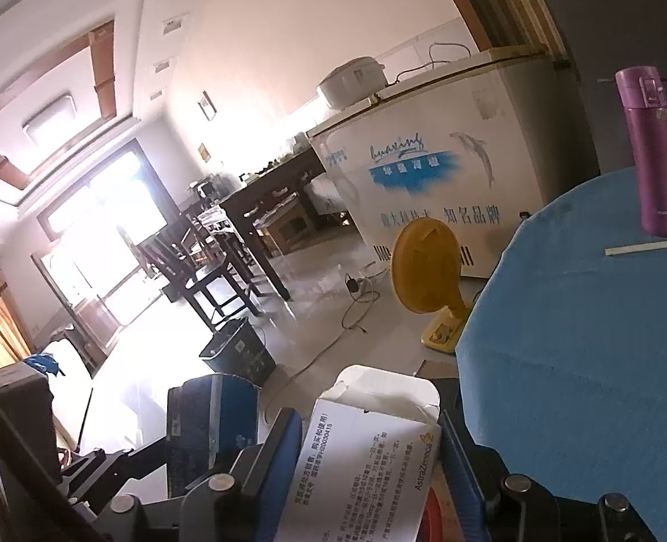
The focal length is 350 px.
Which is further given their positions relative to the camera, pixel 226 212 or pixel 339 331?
pixel 226 212

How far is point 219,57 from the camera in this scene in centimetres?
286.6

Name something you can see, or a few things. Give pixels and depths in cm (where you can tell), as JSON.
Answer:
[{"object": "blue cloth", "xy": [643, 378], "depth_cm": 18.8}, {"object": "white medicine box", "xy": [360, 497], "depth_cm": 8.7}, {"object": "purple bottle", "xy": [651, 151]}]

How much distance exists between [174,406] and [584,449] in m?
0.290

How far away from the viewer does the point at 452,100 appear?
95.1 centimetres

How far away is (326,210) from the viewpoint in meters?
3.210

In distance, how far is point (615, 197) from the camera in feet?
1.370

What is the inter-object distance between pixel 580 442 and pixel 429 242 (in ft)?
3.144

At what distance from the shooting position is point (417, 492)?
87 millimetres

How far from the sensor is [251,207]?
2.185 metres

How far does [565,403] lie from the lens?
21.9 cm

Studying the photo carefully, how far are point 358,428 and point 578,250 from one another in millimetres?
409

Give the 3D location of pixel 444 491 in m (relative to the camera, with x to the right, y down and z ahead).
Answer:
(0.143, 0.288, 0.375)

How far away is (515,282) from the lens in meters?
0.374

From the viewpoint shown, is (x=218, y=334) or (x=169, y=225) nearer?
(x=218, y=334)

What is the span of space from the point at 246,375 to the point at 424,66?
1691mm

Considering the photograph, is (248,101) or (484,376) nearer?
(484,376)

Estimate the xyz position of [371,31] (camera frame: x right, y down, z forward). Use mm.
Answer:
(176, -1389, 1645)
